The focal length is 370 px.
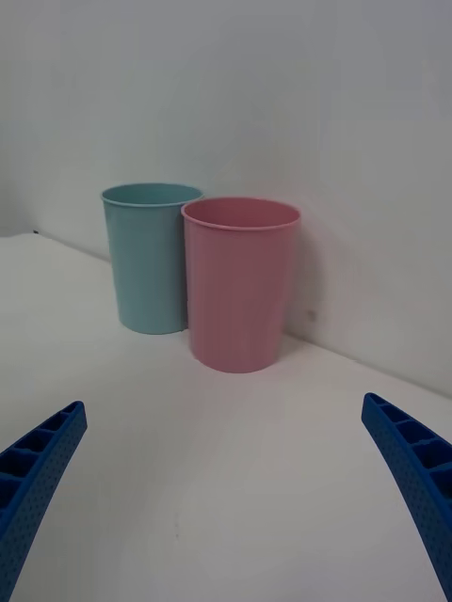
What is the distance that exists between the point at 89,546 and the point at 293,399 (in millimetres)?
290

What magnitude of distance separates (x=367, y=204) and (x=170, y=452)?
396 millimetres

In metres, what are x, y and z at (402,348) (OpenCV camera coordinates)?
(0.261, 0.065, 0.533)

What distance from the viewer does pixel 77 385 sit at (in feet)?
1.672

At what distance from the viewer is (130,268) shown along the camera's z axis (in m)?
0.567

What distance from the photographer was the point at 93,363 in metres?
0.553

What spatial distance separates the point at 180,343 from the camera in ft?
1.986

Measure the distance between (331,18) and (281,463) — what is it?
20.35 inches

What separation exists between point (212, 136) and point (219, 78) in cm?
8.2

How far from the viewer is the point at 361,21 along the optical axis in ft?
1.356

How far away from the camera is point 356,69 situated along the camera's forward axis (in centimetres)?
43.3

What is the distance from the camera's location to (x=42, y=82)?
793mm

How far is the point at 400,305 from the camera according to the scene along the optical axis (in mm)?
510

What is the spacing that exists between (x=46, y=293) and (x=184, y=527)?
0.563 meters

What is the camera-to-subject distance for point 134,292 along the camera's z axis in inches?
23.14

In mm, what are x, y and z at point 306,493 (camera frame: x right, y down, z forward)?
(87, 196, 378)

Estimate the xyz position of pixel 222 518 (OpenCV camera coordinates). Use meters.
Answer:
(0.001, 0.206, 0.352)

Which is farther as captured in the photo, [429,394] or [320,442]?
[429,394]

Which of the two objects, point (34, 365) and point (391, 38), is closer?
point (391, 38)

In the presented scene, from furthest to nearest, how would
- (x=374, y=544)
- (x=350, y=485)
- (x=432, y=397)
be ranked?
1. (x=432, y=397)
2. (x=350, y=485)
3. (x=374, y=544)

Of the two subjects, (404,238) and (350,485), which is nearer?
(350,485)

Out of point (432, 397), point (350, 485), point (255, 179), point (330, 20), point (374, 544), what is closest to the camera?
point (374, 544)

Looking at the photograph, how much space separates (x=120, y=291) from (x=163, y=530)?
372 mm
